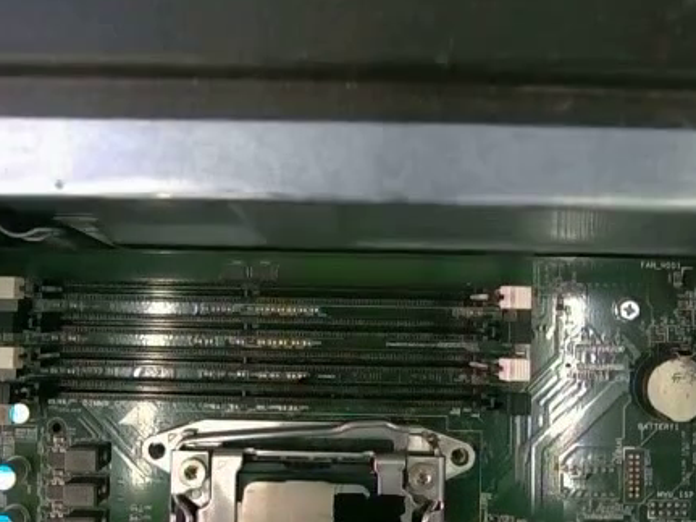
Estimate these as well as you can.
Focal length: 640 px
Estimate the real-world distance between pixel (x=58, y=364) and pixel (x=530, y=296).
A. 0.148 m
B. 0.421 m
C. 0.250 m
A.
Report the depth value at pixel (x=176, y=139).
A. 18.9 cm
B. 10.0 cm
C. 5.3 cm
C.
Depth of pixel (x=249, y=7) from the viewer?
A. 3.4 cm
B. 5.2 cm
B.
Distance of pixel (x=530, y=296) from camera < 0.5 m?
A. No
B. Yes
B.
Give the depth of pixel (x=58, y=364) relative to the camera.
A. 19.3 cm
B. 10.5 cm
A.
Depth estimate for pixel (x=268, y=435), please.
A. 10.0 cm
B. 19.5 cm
B.
